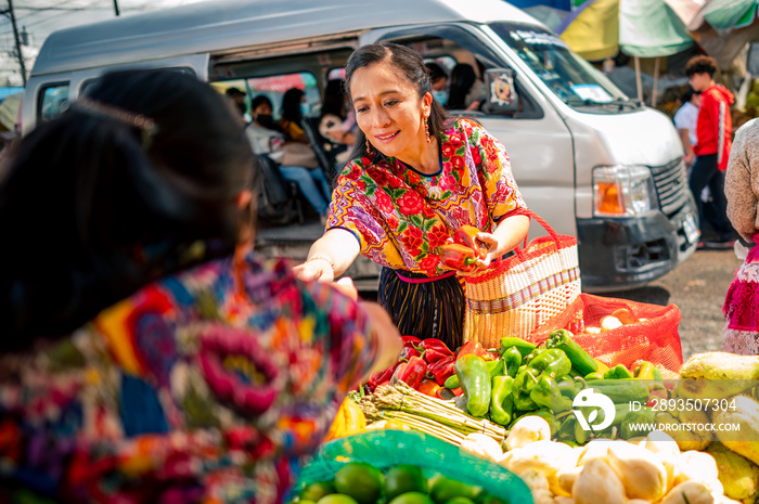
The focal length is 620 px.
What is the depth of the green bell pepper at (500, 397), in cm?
202.7
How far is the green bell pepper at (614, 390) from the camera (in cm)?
188.2
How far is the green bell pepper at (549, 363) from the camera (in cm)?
205.5
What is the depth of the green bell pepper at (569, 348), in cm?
212.1
